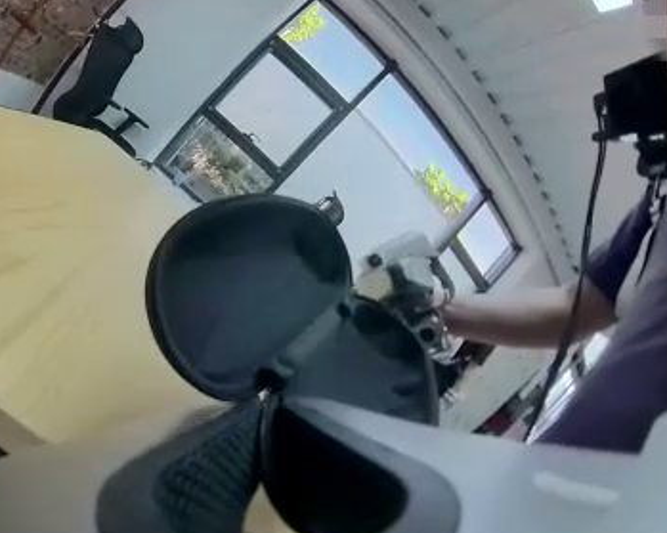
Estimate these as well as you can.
Operator: Give the depth of pixel 222,148 relative to the camera. In m, please. A rough figure will do. Leave out the unit.
Robot: 2.1
Operator: In this picture, how far from the camera is pixel 232,62 (m)? A rough figure will do. Leave out the unit.
Robot: 1.7
Operator: Pixel 161,14 farther than pixel 88,81 by (m)? A rough figure will do. Leave out the unit.
Robot: 0.3
Operator: Which of pixel 157,151 and pixel 209,193 is at the front, depth-wise?
Robot: pixel 157,151
Operator: What's the camera depth reading for pixel 322,27 (m)? A rough figure will do. Leave out the unit.
Robot: 2.1
Operator: Not the pixel distance, the real one: how far is pixel 322,27 from pixel 157,151 (m)? A rough figure will do. Leave out the unit.
Robot: 1.8
